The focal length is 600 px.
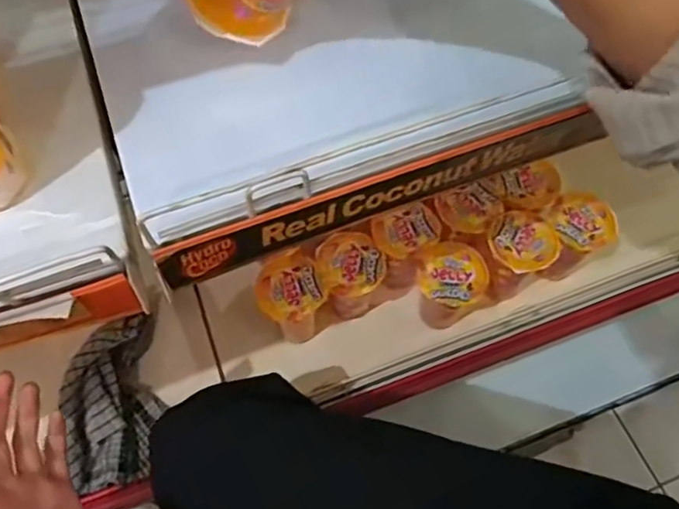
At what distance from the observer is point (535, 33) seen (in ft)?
1.445

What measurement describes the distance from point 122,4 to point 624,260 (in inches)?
23.52

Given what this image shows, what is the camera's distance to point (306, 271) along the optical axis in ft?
2.015

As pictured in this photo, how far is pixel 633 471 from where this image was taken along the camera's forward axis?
102.5 cm

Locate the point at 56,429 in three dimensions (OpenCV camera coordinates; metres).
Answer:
(-0.198, 0.122, 0.420)

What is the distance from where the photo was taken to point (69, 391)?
23.93 inches

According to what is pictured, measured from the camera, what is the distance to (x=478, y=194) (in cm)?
65.8

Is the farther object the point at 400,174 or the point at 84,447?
the point at 84,447

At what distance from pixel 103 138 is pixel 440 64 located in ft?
0.766

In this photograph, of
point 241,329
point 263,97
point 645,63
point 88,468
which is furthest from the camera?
point 241,329

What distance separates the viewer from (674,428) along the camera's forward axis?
1037 mm

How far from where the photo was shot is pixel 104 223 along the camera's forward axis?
1.199 feet

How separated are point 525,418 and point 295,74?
72.8 centimetres

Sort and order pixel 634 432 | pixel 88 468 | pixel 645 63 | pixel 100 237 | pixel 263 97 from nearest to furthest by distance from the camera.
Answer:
pixel 645 63
pixel 100 237
pixel 263 97
pixel 88 468
pixel 634 432

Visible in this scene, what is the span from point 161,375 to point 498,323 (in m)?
0.384

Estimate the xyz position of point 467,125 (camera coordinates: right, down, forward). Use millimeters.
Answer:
(77, -77, 363)

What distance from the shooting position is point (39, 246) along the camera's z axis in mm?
357

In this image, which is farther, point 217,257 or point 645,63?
point 217,257

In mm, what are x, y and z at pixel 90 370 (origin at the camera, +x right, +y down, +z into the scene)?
(-258, 120, 626)

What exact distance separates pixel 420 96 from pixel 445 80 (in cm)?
2.2

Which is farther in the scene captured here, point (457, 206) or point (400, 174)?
point (457, 206)

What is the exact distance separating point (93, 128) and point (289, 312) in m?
0.266

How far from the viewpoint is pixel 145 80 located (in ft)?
1.379
